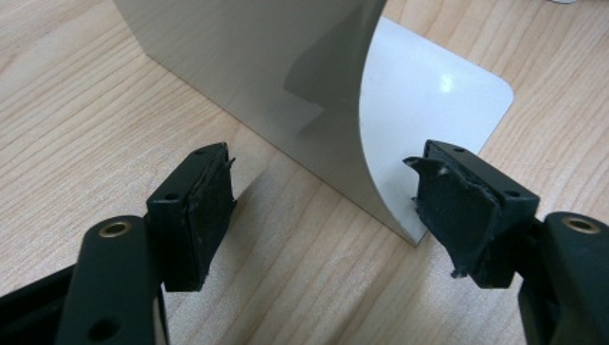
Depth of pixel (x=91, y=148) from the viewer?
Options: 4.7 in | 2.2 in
4.7 in
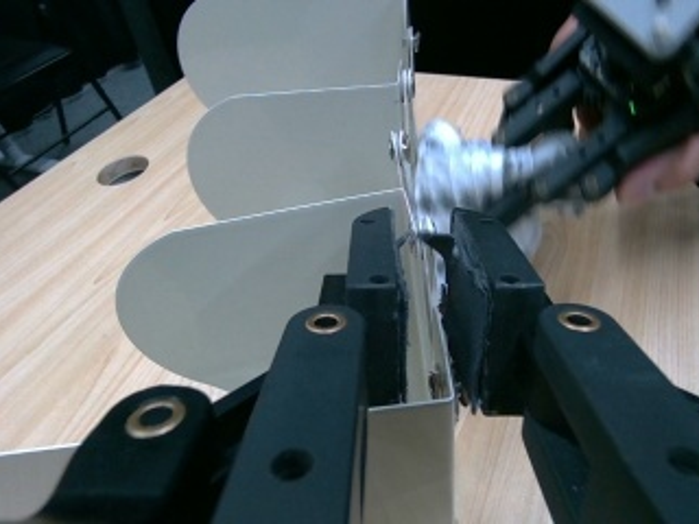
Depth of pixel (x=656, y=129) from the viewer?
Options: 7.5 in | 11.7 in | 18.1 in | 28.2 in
7.5 in
